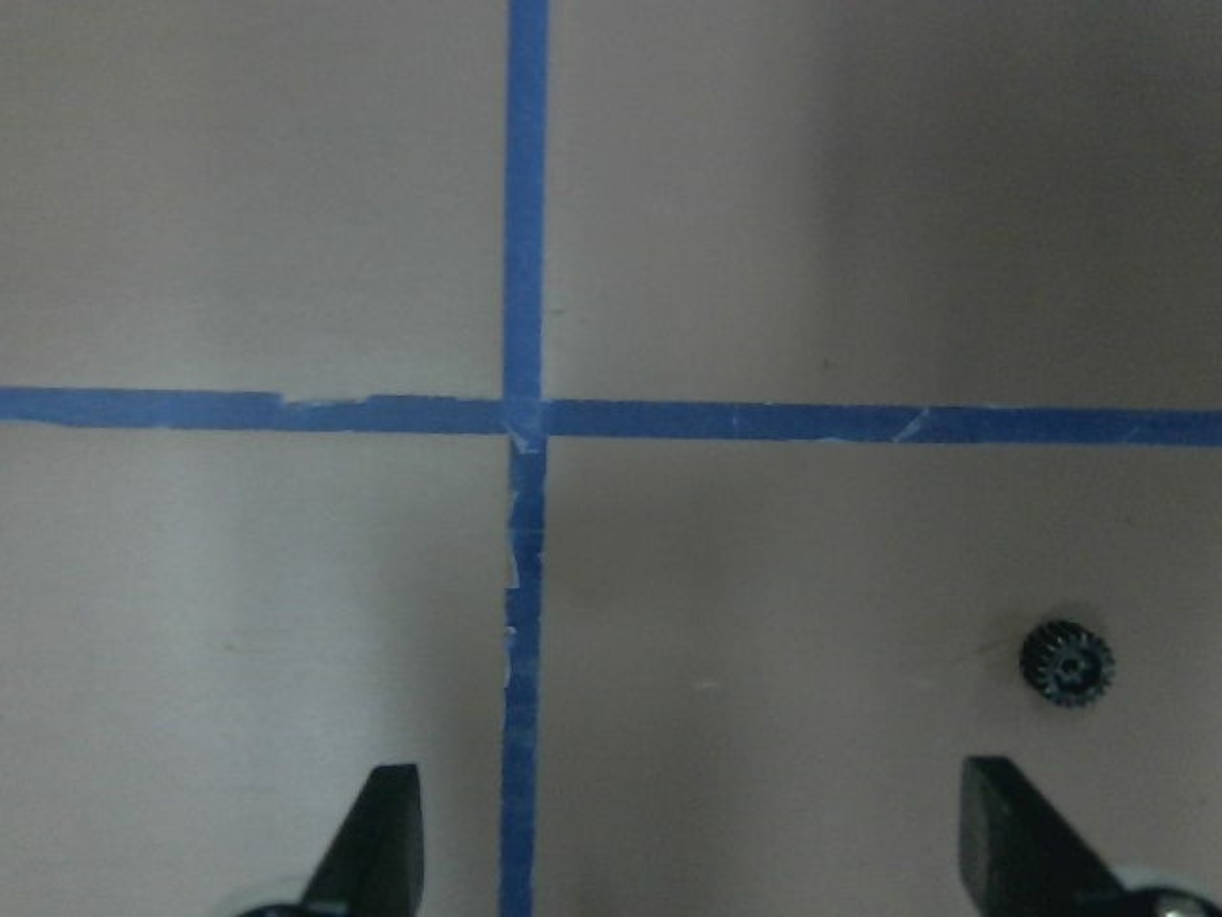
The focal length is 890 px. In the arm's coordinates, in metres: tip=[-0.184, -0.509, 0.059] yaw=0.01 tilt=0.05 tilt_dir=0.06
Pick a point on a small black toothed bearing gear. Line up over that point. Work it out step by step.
Small black toothed bearing gear: at (1066, 663)
Going straight down, the gripper lands at: (649, 637)
Error right in the picture ≈ 0.114 m
Error up in the picture ≈ -0.010 m
Picture right, in the arm's axes = (cos(yaw), sin(yaw)) = (cos(0.01), sin(0.01)) = (1.000, 0.010)
Picture up, in the arm's axes = (-sin(yaw), cos(yaw)) = (-0.010, 1.000)
Move = error right * picture right + error up * picture up = 0.114 * (1.000, 0.010) + (-0.010) * (-0.010, 1.000) = (0.114, -0.009) m
Goal = tip + move = (-0.184, -0.509) + (0.114, -0.009) = (-0.070, -0.518) m
Length of the move = sqrt(0.114^2 + (-0.009)^2) = 0.114 m
Lined up already (within 0.02 m)? 0.114 >= 0.02, so no
